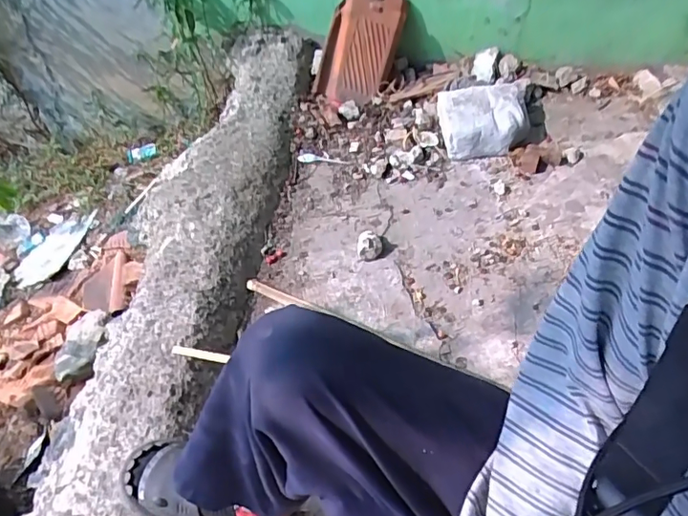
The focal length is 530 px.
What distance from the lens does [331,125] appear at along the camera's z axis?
162.0 centimetres

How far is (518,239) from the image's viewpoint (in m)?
1.25

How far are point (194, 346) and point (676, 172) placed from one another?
0.94 m

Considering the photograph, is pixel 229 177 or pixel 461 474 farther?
pixel 229 177

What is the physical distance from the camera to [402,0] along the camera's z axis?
1.50m

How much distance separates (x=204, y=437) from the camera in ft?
2.02

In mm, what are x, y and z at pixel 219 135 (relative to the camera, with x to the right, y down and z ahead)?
(-365, -360, 1558)

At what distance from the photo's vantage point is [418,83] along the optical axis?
1642 millimetres

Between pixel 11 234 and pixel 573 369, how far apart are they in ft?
7.87

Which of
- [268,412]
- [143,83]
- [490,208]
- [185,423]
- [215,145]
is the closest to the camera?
[268,412]

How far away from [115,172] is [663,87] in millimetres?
2000

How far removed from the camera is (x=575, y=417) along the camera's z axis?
43.1 cm

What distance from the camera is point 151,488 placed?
2.680 feet

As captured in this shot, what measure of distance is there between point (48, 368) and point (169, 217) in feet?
2.02

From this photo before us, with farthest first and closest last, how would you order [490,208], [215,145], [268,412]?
1. [215,145]
2. [490,208]
3. [268,412]

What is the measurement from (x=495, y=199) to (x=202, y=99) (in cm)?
127.3

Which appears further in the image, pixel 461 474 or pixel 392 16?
pixel 392 16

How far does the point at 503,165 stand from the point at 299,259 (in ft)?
2.00

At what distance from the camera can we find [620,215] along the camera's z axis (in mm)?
340

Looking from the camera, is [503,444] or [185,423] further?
[185,423]

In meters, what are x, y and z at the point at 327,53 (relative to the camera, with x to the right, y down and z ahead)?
(-0.047, -0.579, 1.509)

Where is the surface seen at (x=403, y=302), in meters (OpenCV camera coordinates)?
(0.130, 0.097, 1.161)

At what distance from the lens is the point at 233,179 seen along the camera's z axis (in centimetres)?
141.2
